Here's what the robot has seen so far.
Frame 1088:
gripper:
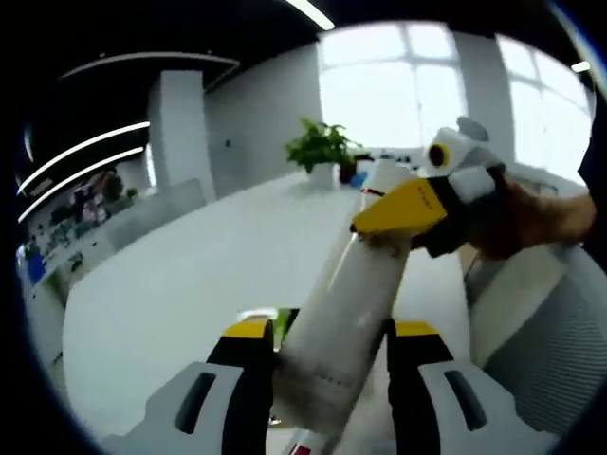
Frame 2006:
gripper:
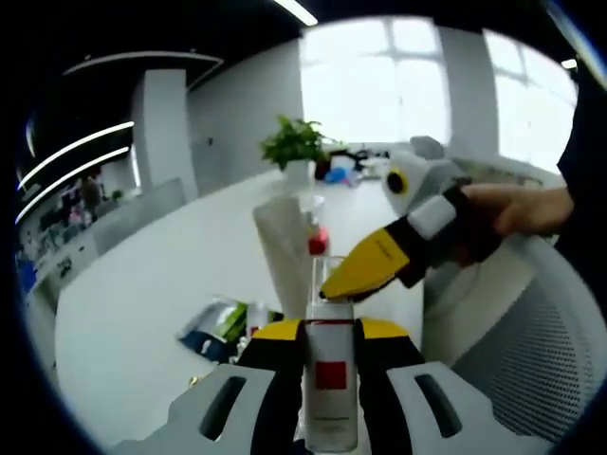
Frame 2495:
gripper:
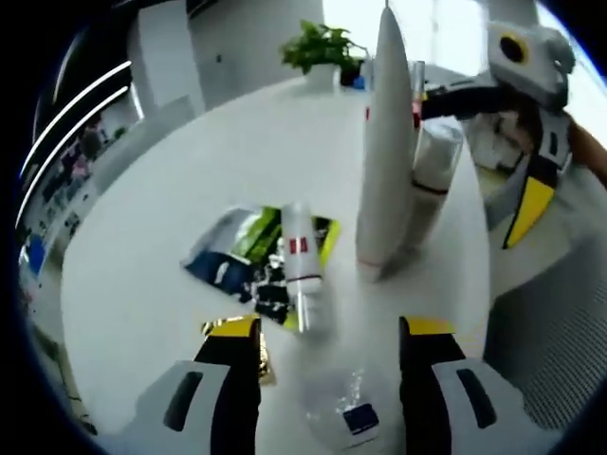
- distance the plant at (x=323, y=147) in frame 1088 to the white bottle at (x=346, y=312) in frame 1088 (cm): 94.8
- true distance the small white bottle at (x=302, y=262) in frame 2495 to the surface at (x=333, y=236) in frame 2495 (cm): 5.8
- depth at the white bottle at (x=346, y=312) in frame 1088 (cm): 8.6
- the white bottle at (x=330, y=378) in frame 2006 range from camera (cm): 8.3
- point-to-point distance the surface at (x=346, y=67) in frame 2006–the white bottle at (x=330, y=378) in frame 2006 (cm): 257.2
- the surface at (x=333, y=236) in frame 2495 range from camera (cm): 20.2
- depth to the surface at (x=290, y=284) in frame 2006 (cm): 14.7
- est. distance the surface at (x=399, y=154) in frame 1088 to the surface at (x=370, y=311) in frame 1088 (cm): 166.7
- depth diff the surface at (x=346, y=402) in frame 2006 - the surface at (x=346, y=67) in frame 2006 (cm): -164.5
